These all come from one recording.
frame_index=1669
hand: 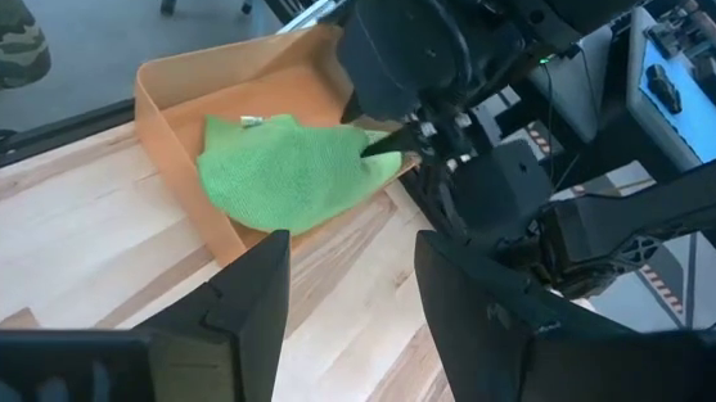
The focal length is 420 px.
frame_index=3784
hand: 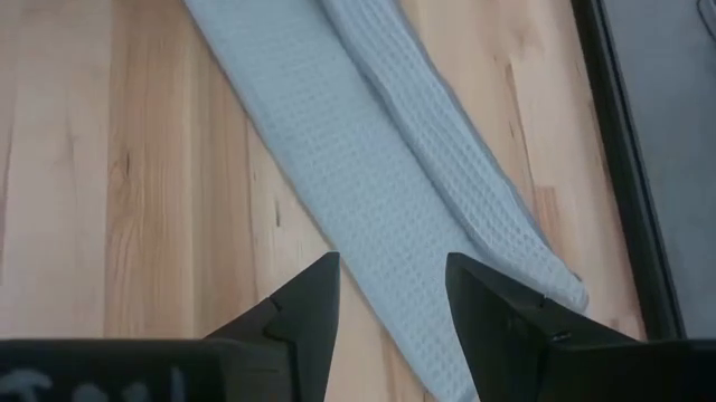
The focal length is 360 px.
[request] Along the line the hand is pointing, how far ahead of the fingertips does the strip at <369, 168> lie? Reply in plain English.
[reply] Depth-wise, along the approach, the strip at <369, 168> lies in front of the fingers by 6.0 inches.
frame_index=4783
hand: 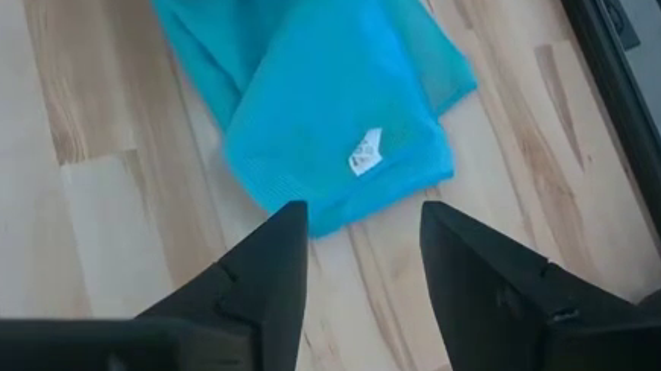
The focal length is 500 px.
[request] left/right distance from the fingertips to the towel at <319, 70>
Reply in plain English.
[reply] Laterally, the towel at <319, 70> lies away from the gripper tips by 0.4 inches to the left.
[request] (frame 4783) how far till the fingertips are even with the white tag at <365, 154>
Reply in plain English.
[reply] The fingertips would come level with the white tag at <365, 154> after a forward move of 7.7 inches.
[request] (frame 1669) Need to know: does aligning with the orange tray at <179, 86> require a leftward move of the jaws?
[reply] Yes
